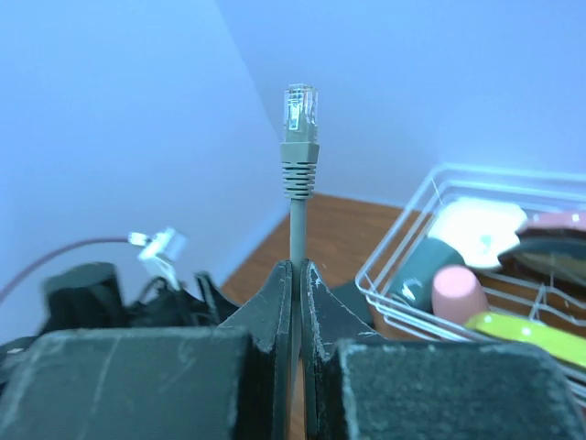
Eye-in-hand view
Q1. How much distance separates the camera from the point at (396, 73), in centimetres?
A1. 59.3 cm

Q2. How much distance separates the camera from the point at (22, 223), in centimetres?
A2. 58.8 cm

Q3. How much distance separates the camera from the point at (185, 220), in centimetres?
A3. 79.5 cm

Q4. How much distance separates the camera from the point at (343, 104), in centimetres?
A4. 71.1 cm

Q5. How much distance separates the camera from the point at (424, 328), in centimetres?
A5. 52.1 cm

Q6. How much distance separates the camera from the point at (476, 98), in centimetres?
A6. 53.8 cm

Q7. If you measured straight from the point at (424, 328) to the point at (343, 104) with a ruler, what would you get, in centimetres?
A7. 44.4 cm

